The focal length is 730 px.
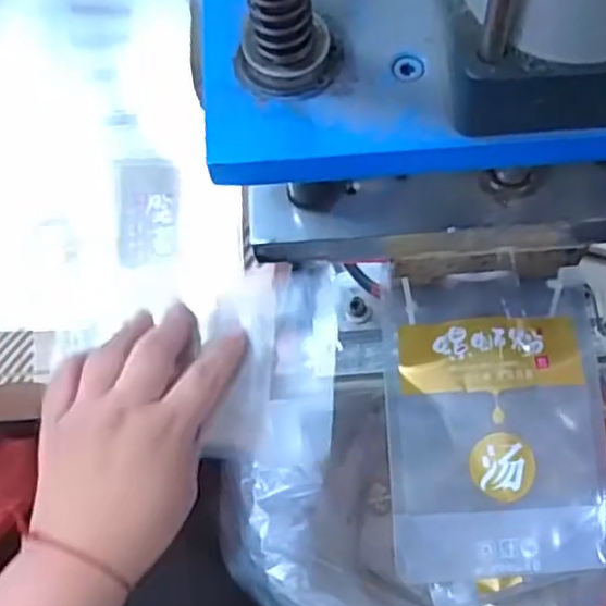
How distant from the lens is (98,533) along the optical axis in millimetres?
385

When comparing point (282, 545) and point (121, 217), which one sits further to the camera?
point (282, 545)

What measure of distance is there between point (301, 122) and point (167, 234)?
10.26 inches

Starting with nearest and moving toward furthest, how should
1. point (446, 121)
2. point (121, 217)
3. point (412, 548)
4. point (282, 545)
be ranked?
point (446, 121), point (412, 548), point (121, 217), point (282, 545)

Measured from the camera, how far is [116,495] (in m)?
0.39

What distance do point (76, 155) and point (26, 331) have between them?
0.405 feet

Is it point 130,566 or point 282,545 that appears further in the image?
point 282,545

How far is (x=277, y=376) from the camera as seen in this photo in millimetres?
462

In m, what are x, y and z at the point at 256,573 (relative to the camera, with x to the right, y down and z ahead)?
(-0.038, 0.221, 0.583)

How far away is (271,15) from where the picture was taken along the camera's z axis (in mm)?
233

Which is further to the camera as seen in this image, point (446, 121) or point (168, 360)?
point (168, 360)

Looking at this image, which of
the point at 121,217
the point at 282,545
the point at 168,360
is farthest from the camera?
the point at 282,545

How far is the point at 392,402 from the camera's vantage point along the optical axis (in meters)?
0.38

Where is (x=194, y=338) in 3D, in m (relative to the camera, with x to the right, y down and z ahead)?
(-0.068, 0.023, 0.468)

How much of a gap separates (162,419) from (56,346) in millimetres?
108

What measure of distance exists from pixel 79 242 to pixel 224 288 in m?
0.10

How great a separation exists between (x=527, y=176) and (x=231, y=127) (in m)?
0.14

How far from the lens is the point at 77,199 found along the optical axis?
0.51 metres

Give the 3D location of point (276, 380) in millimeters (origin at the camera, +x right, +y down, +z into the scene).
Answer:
(-16, 49, 462)

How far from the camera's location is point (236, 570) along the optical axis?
62.5 centimetres

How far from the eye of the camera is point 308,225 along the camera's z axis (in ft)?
1.07

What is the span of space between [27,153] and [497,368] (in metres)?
0.34

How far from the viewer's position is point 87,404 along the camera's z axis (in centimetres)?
41.8
